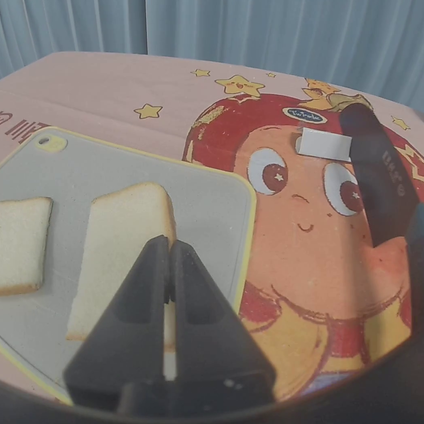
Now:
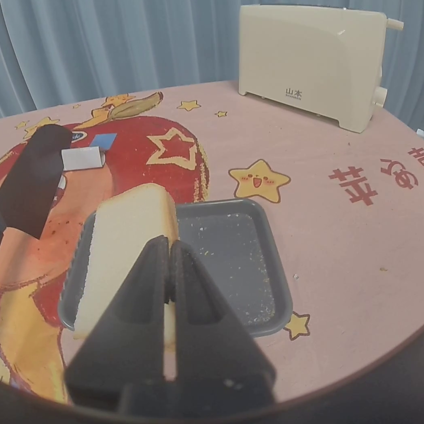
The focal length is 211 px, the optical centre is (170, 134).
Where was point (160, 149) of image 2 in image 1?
[412, 164]
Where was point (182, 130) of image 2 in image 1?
[415, 151]
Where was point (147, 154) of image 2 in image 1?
[408, 167]
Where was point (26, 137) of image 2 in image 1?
[230, 93]
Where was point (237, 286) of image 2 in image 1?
out of view
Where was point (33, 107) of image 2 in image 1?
[142, 54]
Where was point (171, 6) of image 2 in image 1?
[331, 1]
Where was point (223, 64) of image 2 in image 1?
[356, 77]
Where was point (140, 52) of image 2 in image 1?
[283, 36]
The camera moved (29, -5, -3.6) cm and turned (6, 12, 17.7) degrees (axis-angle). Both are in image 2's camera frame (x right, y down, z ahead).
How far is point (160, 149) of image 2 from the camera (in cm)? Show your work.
Same point in image 1: (412, 164)
Lens distortion: too large to triangulate
Depth ≈ 27.6 cm
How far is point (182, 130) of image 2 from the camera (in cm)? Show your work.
Same point in image 1: (415, 151)
Lens distortion: too large to triangulate
Depth ≈ 30.6 cm
